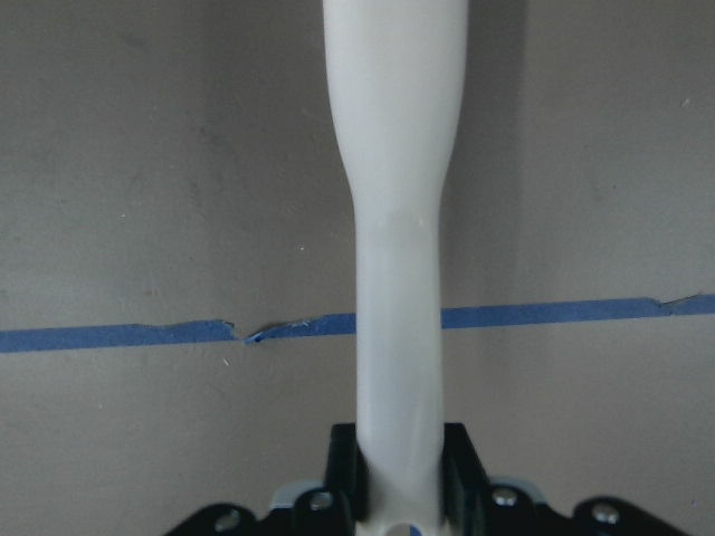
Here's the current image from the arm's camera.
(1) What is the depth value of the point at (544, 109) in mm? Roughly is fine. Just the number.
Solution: 202
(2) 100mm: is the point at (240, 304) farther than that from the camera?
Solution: yes
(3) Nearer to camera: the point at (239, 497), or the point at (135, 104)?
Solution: point at (135, 104)
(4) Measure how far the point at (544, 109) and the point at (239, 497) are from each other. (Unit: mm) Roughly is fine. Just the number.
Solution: 221
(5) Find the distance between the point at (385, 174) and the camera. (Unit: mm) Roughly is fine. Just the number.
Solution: 142
